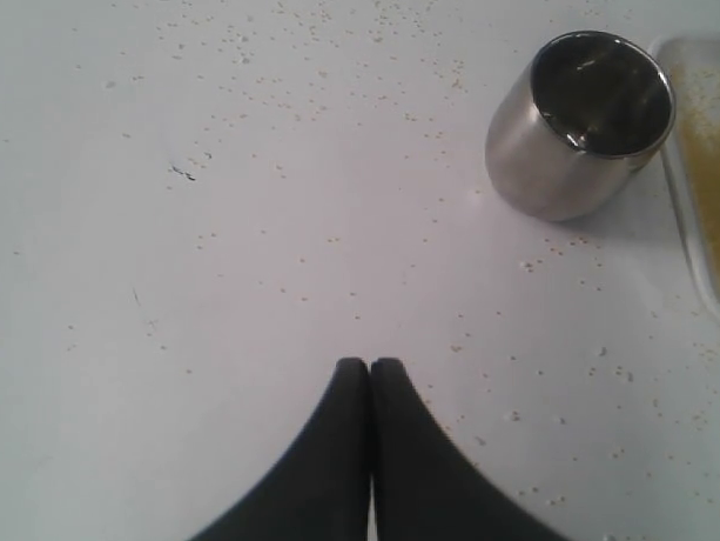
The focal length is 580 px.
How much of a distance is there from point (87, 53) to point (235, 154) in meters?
0.103

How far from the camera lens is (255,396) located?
26.4 centimetres

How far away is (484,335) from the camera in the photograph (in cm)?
28.5

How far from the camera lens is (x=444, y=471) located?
7.8 centimetres

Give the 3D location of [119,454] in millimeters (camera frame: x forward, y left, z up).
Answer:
(251, 102, -78)

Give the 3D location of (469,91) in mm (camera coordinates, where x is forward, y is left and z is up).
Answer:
(335, -64, 105)

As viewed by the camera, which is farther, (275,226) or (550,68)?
(275,226)

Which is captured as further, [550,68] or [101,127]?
[101,127]

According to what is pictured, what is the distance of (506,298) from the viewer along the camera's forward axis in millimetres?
293

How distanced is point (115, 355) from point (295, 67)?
18.2 cm

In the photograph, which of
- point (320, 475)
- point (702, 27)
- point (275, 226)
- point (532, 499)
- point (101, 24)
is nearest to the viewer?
point (320, 475)

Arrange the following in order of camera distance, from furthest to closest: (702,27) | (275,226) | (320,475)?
(702,27)
(275,226)
(320,475)

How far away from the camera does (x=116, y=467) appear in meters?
0.249

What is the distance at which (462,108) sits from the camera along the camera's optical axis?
33.0cm

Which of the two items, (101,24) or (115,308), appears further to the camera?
(101,24)

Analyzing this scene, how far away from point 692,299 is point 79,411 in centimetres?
30.0

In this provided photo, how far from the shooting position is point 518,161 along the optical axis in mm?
270

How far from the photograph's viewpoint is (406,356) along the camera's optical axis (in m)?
0.278

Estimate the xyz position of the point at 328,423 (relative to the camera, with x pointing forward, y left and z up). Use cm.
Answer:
(9.0, 0.5, -2.3)

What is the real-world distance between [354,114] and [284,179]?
0.186 feet

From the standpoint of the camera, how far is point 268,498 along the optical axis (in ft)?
0.234

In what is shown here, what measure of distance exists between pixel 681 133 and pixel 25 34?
14.76 inches

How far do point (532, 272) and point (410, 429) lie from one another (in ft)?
0.746
